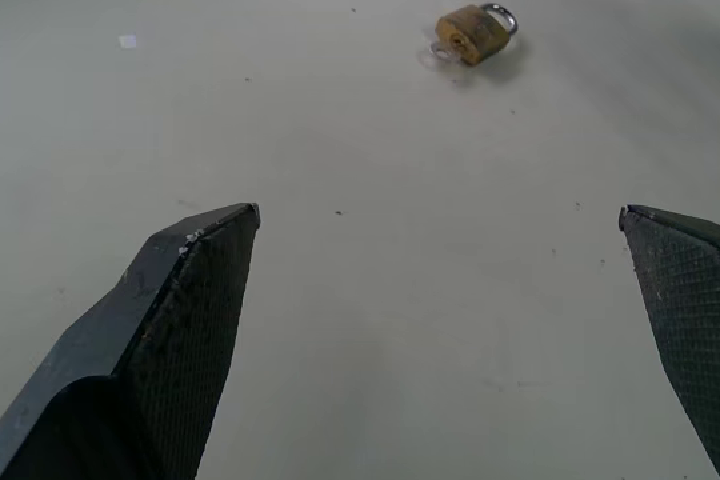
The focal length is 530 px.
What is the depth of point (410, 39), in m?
0.21
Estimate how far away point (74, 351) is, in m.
0.06
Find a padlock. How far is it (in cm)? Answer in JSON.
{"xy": [475, 31], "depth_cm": 21.5}
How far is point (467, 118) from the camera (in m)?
0.20
